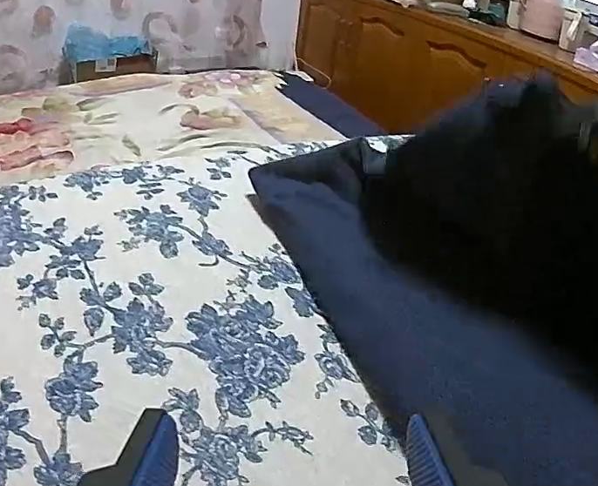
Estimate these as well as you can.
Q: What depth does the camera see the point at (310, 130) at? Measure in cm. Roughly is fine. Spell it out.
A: one hundred twenty-four centimetres
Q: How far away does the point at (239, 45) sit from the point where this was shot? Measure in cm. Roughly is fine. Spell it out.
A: two hundred nineteen centimetres
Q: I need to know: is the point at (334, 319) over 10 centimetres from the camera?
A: yes
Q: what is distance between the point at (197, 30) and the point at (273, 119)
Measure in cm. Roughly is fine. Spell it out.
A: one hundred six centimetres
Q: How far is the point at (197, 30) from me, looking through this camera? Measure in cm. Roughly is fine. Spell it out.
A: two hundred seven centimetres
